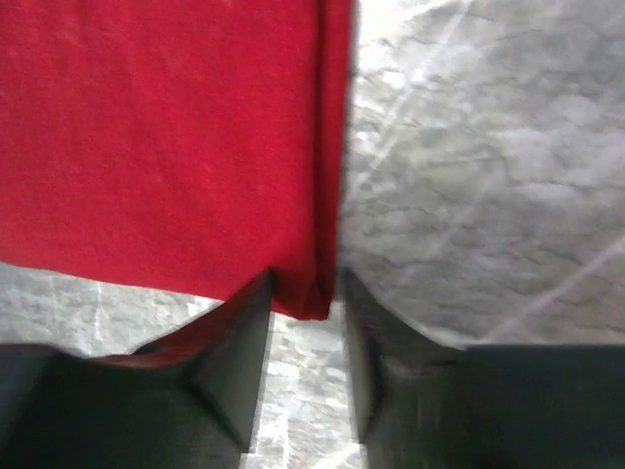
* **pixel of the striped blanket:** Not found
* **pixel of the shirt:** <166, 127>
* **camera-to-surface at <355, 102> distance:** 11.9 cm
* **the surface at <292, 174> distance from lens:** 12.8 cm
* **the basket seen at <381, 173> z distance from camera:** Not in the image
